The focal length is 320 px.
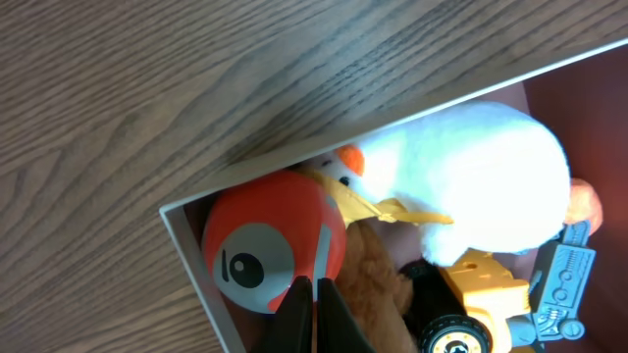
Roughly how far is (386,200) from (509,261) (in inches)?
3.70

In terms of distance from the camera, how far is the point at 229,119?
19.8 centimetres

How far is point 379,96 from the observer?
0.194 metres

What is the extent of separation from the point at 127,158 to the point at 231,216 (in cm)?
13.2

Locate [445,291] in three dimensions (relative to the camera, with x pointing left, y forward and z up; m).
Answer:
(-0.069, 0.168, -0.061)

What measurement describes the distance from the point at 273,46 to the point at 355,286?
14.2cm

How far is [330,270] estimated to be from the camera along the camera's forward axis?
0.371ft

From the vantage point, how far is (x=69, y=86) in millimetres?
195

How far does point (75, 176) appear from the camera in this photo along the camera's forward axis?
20.6 centimetres

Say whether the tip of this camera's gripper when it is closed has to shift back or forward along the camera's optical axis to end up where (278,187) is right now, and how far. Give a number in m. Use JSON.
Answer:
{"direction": "forward", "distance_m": 0.022}

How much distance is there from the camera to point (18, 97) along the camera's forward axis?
0.647 ft

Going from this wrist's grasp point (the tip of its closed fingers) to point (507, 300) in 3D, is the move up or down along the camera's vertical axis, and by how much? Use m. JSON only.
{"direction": "down", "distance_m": 0.027}

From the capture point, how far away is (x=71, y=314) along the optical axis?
0.739 ft

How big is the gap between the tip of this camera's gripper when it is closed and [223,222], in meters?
0.041

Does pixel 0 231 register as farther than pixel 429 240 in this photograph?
Yes

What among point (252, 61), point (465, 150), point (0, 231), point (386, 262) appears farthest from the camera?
point (0, 231)

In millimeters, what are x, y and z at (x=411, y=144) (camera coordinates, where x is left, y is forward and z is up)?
(-44, 147, 15)

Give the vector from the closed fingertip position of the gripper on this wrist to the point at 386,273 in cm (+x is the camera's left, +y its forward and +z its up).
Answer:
(-3.5, 6.0, -1.3)

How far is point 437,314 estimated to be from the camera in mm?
157

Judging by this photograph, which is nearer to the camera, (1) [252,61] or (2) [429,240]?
(2) [429,240]

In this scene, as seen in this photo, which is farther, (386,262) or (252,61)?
(252,61)

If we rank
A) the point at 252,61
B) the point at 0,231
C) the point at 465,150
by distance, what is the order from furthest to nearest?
1. the point at 0,231
2. the point at 252,61
3. the point at 465,150

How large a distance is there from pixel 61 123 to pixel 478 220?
0.246 meters

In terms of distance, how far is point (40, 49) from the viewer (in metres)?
0.192

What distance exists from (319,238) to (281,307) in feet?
0.132

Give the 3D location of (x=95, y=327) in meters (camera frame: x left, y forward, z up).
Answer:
(0.158, 0.227, -0.108)

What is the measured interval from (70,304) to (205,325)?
97 millimetres
